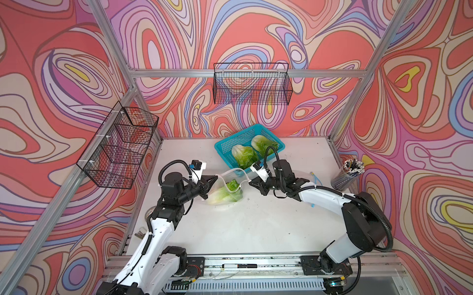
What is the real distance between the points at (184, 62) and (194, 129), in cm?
43.1
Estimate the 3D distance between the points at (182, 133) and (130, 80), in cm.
43.0
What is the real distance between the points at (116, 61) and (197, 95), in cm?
39.6
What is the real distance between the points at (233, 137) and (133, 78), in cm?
60.2
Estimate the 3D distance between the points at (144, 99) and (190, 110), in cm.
25.4
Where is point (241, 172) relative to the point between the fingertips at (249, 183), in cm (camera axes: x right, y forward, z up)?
-4.0, 0.7, 4.9
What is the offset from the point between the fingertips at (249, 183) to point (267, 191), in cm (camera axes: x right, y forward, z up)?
7.6, -6.6, -2.4
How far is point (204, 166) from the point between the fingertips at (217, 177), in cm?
10.8
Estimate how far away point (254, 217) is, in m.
0.892
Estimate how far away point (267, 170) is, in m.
0.765
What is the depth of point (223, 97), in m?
1.053
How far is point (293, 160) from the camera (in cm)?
111.5
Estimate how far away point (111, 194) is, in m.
0.806
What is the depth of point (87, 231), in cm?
67.1
